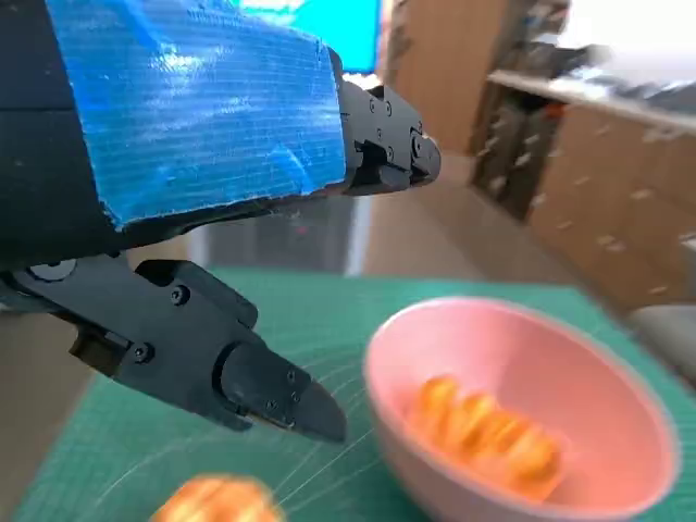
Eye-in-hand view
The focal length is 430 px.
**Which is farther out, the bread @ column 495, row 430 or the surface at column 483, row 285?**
the surface at column 483, row 285

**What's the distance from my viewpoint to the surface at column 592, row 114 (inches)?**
78.3 inches

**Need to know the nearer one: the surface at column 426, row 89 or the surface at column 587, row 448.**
the surface at column 587, row 448

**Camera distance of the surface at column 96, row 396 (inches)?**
13.5 inches

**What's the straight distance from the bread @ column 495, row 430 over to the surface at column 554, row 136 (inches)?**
94.3 inches

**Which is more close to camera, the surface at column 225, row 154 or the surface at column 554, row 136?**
the surface at column 225, row 154

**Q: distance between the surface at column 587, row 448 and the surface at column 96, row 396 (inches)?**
15.0 inches

